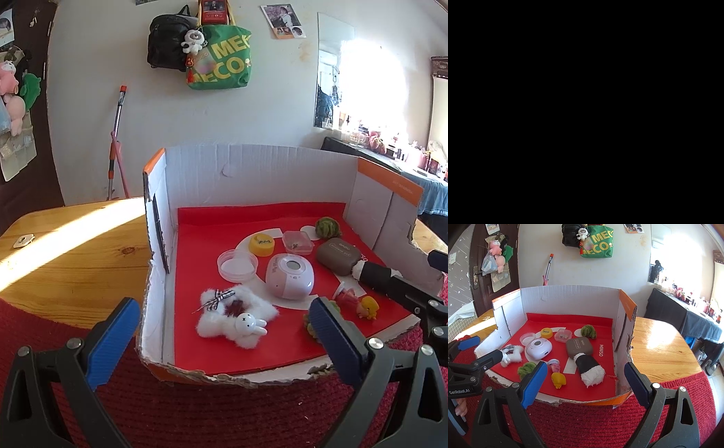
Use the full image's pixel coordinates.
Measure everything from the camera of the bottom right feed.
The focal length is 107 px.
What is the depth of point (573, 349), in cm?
18.9
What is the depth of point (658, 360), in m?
0.195
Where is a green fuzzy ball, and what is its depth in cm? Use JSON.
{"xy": [526, 368], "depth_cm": 13.7}
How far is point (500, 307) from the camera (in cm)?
18.5
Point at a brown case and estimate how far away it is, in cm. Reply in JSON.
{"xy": [579, 347], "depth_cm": 19.2}
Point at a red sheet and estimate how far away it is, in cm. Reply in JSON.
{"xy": [568, 322], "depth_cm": 28.4}
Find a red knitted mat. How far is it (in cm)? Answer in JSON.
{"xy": [586, 419], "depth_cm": 10.8}
